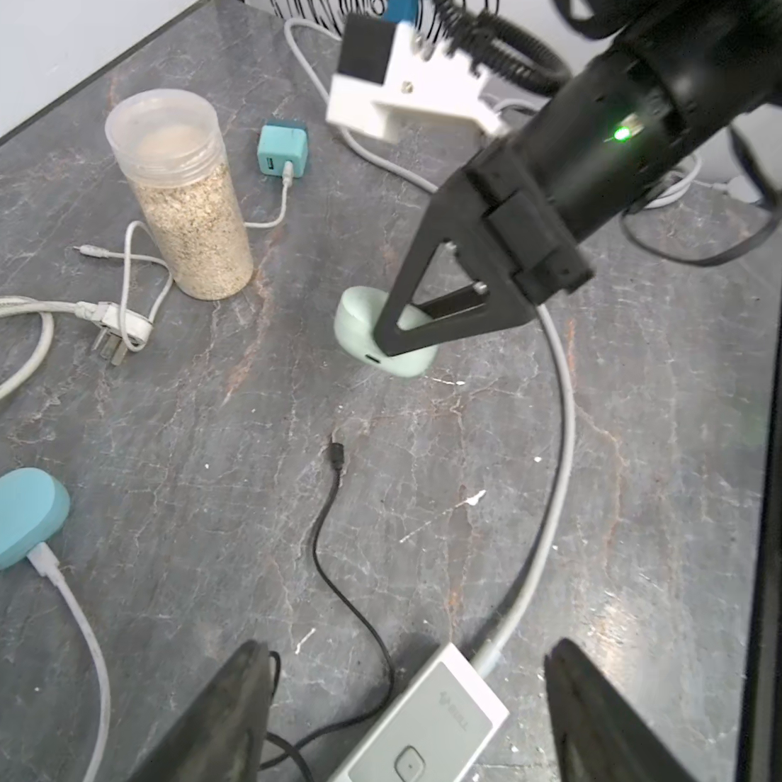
In 3D, how far are the fingertips from the blue case at (6, 508) (inches)?
Around 11.4 inches, I'd say.
